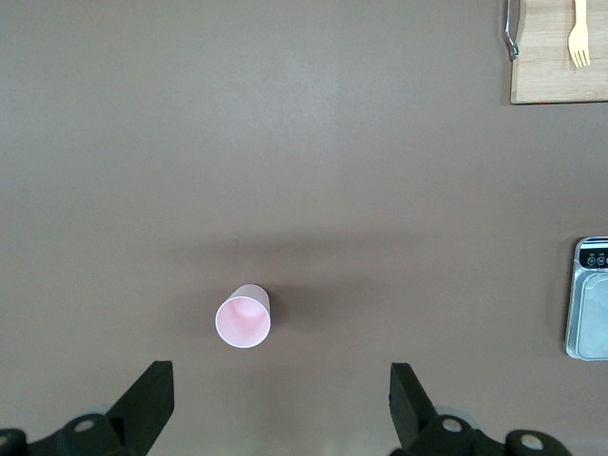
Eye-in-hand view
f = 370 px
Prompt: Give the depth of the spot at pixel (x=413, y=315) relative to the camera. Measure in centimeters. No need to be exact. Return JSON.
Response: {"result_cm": 59}

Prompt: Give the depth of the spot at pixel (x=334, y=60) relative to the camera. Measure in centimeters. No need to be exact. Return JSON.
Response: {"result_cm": 51}

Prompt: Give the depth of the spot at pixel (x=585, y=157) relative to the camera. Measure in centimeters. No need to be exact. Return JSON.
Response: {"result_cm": 55}

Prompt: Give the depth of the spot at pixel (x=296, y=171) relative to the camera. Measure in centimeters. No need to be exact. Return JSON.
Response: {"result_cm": 55}

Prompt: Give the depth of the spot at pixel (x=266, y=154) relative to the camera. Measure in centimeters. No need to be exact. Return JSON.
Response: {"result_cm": 54}

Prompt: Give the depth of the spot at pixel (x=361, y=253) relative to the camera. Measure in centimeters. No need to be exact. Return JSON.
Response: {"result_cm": 57}

